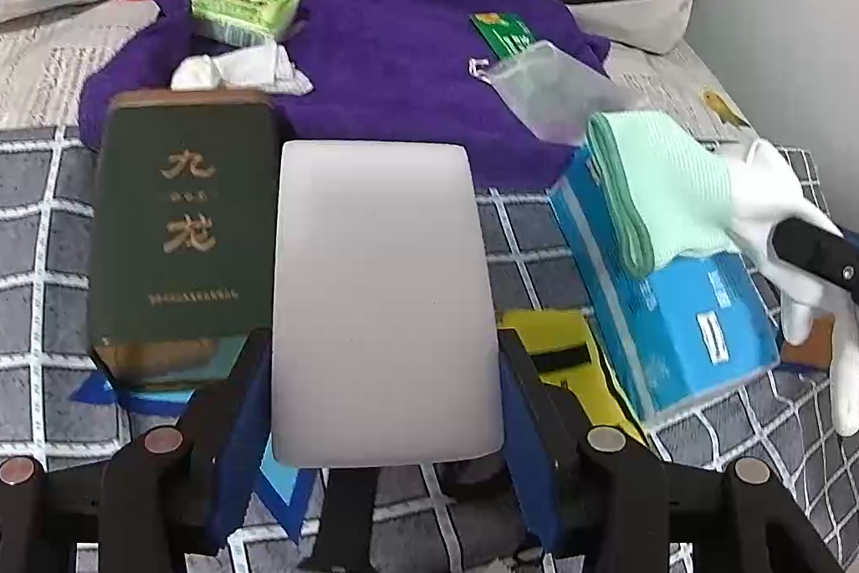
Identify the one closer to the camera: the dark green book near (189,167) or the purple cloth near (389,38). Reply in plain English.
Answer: Looks like the dark green book.
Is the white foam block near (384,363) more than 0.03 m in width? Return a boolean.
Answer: true
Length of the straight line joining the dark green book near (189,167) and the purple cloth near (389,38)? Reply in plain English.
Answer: They're about 0.233 m apart.
